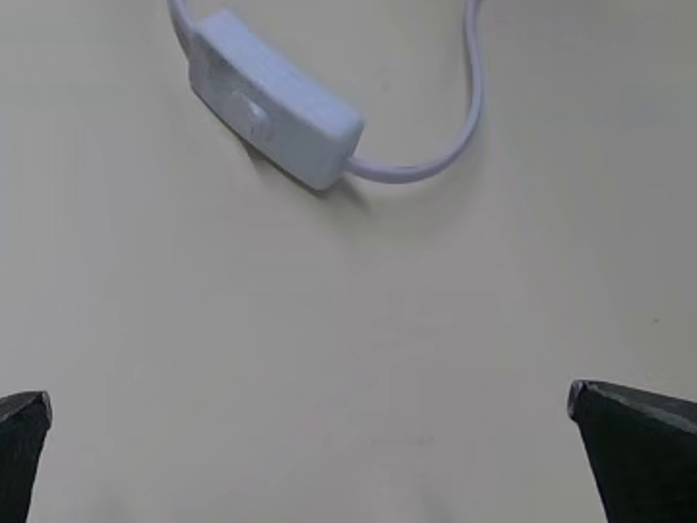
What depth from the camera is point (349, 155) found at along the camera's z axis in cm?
21.9

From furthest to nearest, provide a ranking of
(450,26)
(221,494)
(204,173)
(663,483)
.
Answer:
(450,26) → (204,173) → (221,494) → (663,483)

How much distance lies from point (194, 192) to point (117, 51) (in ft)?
0.182

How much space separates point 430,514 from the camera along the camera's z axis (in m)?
0.194

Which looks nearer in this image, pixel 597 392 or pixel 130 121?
pixel 597 392

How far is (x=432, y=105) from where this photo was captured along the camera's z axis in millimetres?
262

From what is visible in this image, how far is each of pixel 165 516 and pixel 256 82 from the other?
11.8 centimetres

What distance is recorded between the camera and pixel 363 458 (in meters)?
0.197

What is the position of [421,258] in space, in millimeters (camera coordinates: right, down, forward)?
(21, 0, 232)

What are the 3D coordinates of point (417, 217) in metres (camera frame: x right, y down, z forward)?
(0.020, -0.013, 0.239)

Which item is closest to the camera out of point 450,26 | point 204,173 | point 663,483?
point 663,483

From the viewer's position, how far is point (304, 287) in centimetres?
21.7

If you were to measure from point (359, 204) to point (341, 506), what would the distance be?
0.091 metres

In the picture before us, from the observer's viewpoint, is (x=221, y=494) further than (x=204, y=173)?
No

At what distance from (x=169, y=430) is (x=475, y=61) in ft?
0.541

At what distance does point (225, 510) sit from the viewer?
179mm

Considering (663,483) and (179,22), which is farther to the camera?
(179,22)

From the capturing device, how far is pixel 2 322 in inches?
7.36

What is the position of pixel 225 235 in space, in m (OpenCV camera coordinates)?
(-0.035, -0.007, 0.218)

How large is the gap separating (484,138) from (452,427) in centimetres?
10.0

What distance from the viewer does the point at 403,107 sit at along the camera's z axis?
25.8 cm

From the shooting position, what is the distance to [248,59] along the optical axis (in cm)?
21.6
